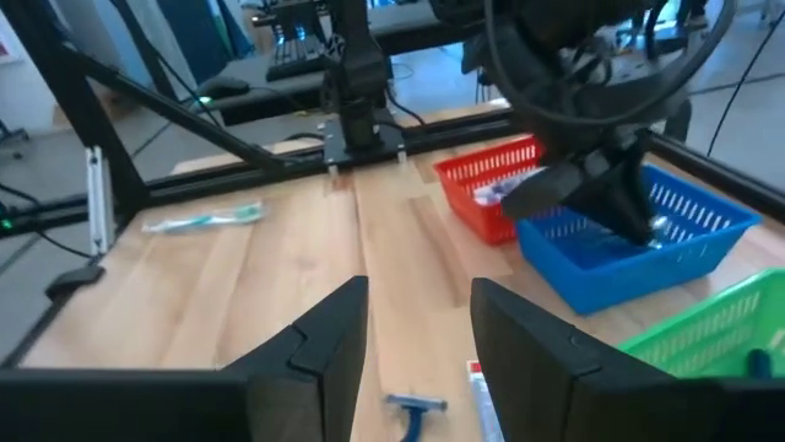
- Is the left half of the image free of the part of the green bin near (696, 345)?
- Yes
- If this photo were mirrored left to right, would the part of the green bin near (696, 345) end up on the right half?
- No
